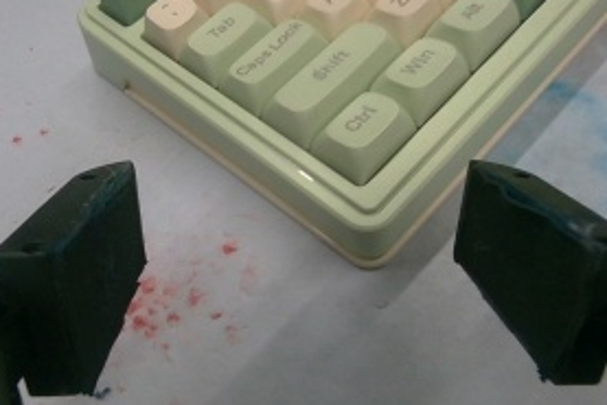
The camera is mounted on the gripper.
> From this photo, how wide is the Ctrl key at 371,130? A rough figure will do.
approx. 2cm
